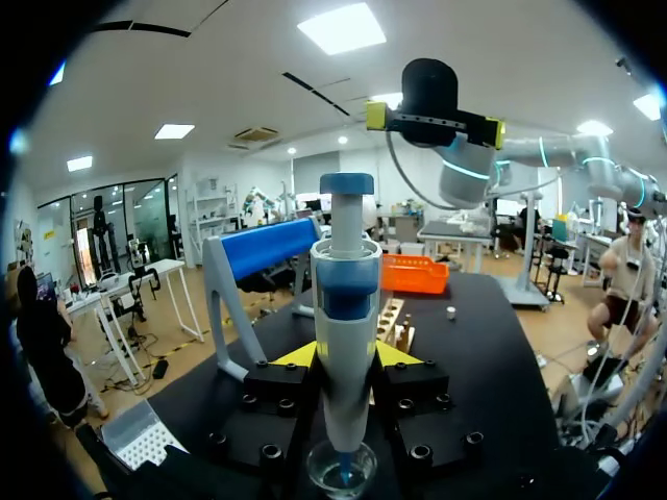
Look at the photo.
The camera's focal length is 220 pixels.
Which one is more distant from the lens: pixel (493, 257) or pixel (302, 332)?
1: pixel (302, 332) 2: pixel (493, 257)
2
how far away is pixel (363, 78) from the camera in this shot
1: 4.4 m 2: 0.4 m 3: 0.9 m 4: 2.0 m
4
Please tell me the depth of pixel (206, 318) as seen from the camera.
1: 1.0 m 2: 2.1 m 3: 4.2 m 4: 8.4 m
2
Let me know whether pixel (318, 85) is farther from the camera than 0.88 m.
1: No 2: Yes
2
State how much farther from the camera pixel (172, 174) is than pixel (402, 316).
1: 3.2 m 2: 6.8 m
1
